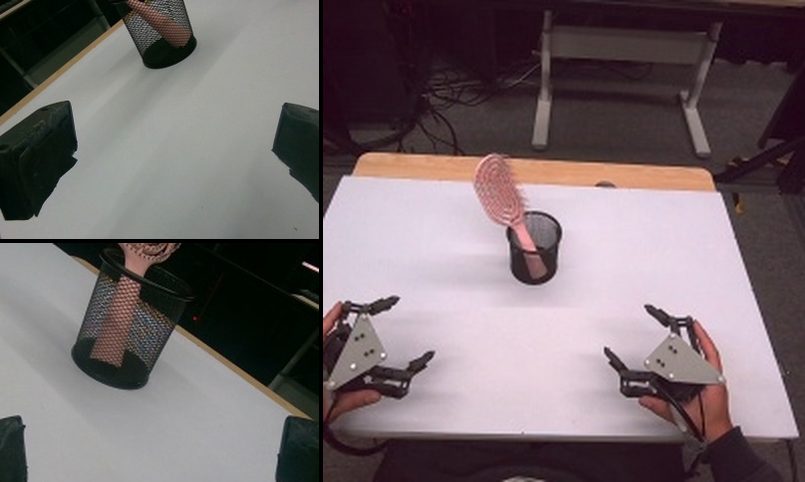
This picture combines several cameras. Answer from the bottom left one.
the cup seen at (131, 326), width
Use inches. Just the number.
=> 3.0
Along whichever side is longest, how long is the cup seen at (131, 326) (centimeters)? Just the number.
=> 11.9
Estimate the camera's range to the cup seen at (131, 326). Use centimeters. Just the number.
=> 25.9
